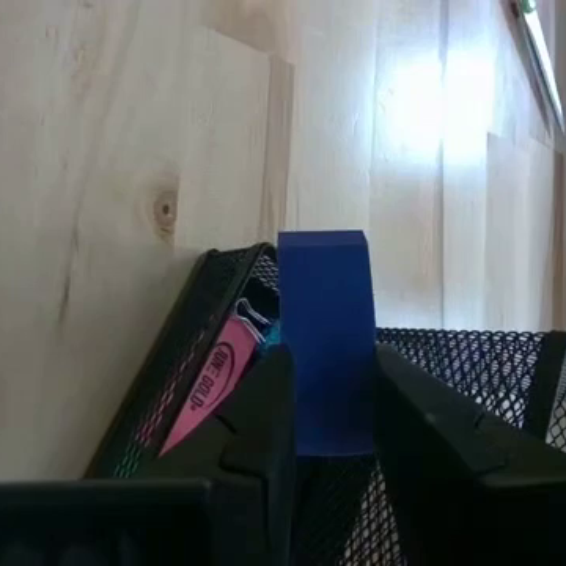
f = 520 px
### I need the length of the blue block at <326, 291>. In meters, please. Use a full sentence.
The estimated length of the blue block at <326, 291> is 0.05 m.

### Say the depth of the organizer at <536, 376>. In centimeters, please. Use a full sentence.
In this image, the depth of the organizer at <536, 376> is roughly 12 cm.

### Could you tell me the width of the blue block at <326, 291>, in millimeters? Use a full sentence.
To fit around the blue block at <326, 291>, the fingers should spread 17 mm.

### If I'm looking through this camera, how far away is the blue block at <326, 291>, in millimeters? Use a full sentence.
The z-distance from the camera to the blue block at <326, 291> is 106 mm.

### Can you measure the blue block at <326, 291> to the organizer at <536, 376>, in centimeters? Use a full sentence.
A straight line from the blue block at <326, 291> to the organizer at <536, 376> would be 6 cm long.

